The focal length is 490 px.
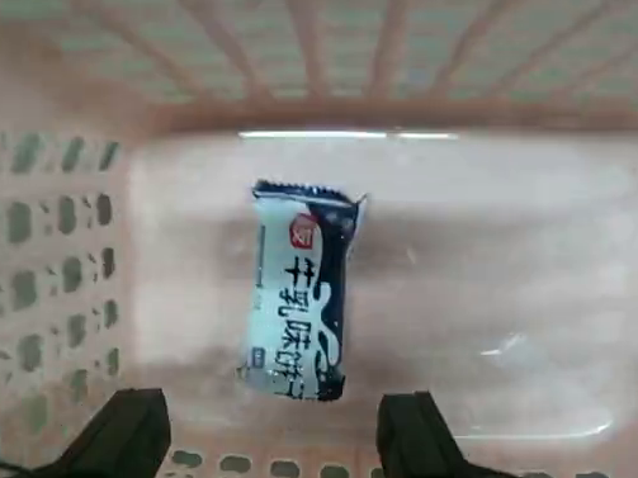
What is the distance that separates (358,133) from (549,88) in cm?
7.5

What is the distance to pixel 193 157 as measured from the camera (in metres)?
0.21

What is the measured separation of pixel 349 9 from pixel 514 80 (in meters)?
0.08

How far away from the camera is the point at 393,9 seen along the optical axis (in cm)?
10.8

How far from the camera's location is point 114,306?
20.9 cm

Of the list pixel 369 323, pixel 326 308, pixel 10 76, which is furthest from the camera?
pixel 369 323

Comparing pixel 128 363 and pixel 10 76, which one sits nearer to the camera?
pixel 10 76

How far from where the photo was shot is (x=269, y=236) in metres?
0.20

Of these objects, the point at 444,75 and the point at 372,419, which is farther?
the point at 372,419

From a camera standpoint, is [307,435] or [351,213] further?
[307,435]

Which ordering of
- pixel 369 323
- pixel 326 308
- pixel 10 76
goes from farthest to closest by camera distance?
1. pixel 369 323
2. pixel 326 308
3. pixel 10 76

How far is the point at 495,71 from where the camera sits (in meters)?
0.15

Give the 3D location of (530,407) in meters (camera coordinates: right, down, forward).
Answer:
(0.098, 0.078, 0.227)

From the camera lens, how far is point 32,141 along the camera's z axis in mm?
150

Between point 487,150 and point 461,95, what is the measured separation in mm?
37

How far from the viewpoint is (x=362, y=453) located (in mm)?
223

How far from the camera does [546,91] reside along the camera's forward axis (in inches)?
6.80

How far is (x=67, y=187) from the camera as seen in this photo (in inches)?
6.86

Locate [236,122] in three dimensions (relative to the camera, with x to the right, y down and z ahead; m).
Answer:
(-0.035, -0.050, 0.210)

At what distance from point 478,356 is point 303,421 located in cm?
8.7

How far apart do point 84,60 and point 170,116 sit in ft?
0.23

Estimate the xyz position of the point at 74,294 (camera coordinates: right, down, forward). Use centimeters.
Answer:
(-9.2, 2.1, 18.2)

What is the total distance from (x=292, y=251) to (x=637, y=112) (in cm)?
14.5
